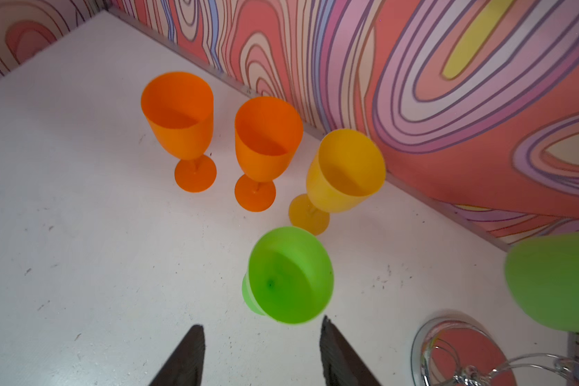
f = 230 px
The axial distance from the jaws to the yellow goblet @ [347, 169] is 0.236 m.
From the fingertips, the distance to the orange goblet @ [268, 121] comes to 0.267 m.
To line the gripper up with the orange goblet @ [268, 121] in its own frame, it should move 0.018 m right and 0.040 m up.
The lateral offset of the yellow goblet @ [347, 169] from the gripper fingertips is 0.123 m right.
